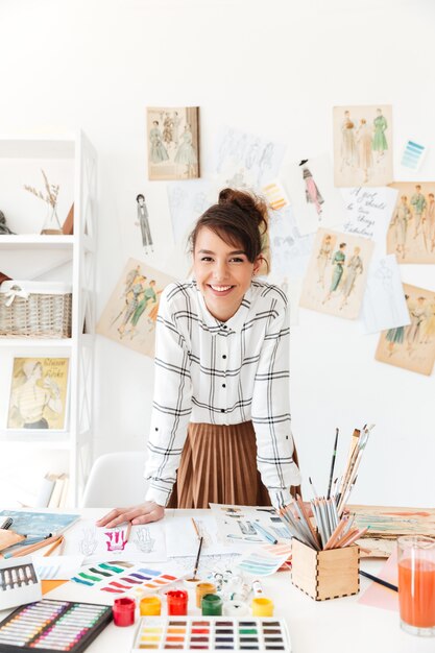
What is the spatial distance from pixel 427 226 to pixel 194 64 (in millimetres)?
1108

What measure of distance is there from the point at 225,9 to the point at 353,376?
151cm

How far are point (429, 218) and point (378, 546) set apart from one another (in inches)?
64.0

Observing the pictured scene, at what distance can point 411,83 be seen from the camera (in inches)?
98.0

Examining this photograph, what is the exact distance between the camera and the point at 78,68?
2510mm

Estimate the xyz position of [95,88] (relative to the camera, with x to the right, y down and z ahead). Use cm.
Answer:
(-48, -94, 251)

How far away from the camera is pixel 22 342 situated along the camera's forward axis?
7.35ft

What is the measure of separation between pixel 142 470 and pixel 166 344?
445 mm

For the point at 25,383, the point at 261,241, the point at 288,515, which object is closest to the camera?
the point at 288,515

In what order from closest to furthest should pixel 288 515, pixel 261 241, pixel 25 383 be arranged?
pixel 288 515, pixel 261 241, pixel 25 383

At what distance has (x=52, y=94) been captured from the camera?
8.23ft

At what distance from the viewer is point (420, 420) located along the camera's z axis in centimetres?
248

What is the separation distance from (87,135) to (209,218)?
1.19 meters

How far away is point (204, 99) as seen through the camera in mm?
2502

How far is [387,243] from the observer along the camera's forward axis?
8.14 ft

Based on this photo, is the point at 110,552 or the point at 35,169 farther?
the point at 35,169

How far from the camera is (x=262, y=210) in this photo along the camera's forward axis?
1.66 meters

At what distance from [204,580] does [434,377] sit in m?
1.71

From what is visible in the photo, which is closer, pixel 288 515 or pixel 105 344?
pixel 288 515

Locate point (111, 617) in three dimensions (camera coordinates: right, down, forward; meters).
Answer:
(-0.15, 0.41, 0.89)

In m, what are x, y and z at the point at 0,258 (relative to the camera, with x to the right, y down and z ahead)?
(-0.85, -0.27, 2.50)

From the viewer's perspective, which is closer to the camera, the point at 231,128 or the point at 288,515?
the point at 288,515

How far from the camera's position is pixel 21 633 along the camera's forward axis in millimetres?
829
